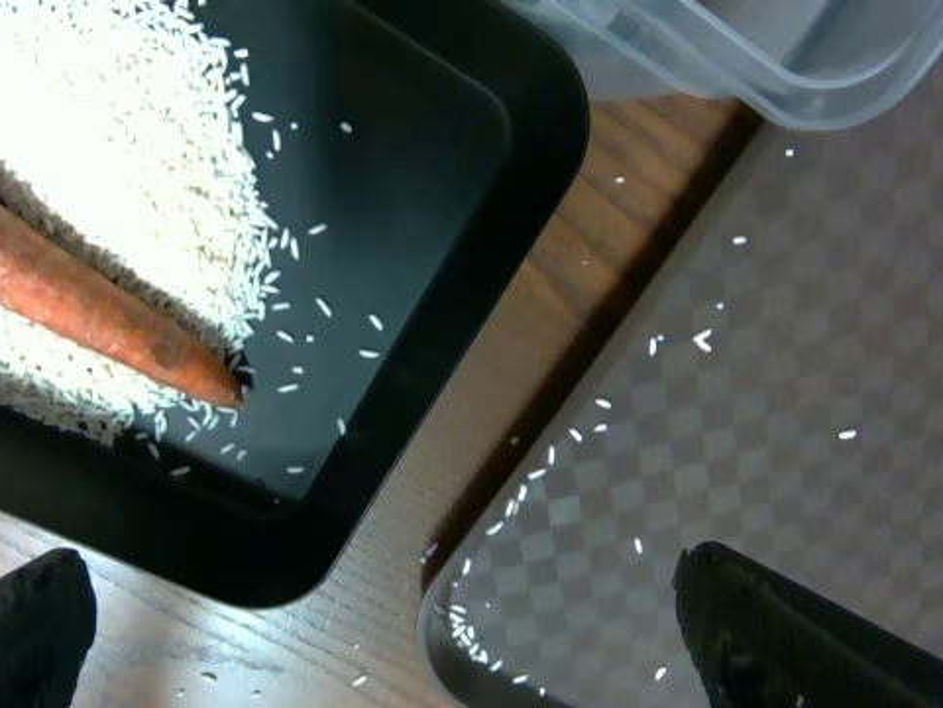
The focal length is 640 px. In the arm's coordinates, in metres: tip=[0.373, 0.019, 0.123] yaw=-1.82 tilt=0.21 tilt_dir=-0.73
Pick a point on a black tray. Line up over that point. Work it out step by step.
Black tray: at (435, 187)
Where the gripper would land: (340, 354)
Offset right in the image ≈ 0.031 m
Offset up in the image ≈ 0.055 m
Image right, in the arm's axes = (cos(yaw), sin(yaw)) = (cos(-1.82), sin(-1.82)) = (-0.247, -0.969)
Image up, in the arm's axes = (-sin(yaw), cos(yaw)) = (0.969, -0.247)
Move = offset right × image right + offset up × image up = 0.031 × (-0.247, -0.969) + 0.055 × (0.969, -0.247) = (0.046, -0.044) m
New position = tip + move = (0.373, 0.019) + (0.046, -0.044) = (0.419, -0.025) m
Distance to move = √(0.046² + (-0.044)²) = 0.064 m
Lined up before moving (within 0.02 m)? 0.064 ≥ 0.02, so no
